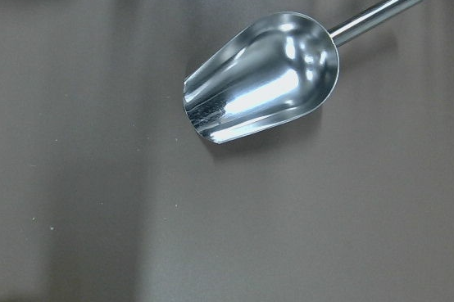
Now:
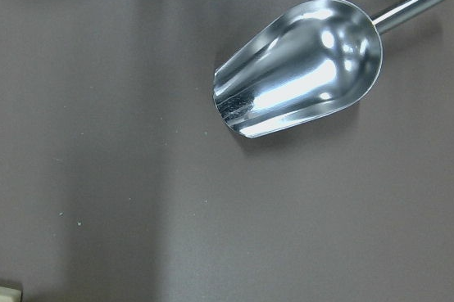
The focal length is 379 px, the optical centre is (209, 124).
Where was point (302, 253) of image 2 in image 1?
[270, 255]
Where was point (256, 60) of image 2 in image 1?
[223, 69]
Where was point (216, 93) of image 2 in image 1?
[186, 101]
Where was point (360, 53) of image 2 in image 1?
[320, 64]
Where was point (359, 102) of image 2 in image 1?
[320, 109]
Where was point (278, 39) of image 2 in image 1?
[244, 50]
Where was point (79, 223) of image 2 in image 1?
[51, 228]
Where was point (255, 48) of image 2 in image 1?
[222, 58]
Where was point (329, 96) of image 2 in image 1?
[292, 103]
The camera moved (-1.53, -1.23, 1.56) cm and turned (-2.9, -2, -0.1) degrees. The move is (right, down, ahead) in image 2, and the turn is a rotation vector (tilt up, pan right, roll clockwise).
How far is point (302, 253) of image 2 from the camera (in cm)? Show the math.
In image 1: (270, 255)
Lens distortion: small
Corrected for the turn = (270, 255) rotated by (2.9, 2, 0.1) degrees = (282, 235)
Parallax in x = 282 - 302 = -20 px
Pixels from centre = 282 - 209 = 73 px
Depth = (focal length * move right - pixels from centre * move ahead) / parallax = (379 * (-1.53) - 73 * 1.56) / (-20) = (-579.87 - 113.88) / (-20) = -693.75 / (-20) = 34.7 cm
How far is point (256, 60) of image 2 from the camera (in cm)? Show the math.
In image 1: (223, 69)
Lens distortion: small
Corrected for the turn = (223, 69) rotated by (2.9, 2, 0.1) degrees = (237, 49)
Parallax in x = 237 - 256 = -19 px
Pixels from centre = 237 - 209 = 28 px
Depth = (focal length * move right - pixels from centre * move ahead) / parallax = (379 * (-1.53) - 28 * 1.56) / (-19) = (-579.87 - 43.68) / (-19) = -623.55 / (-19) = 32.8 cm
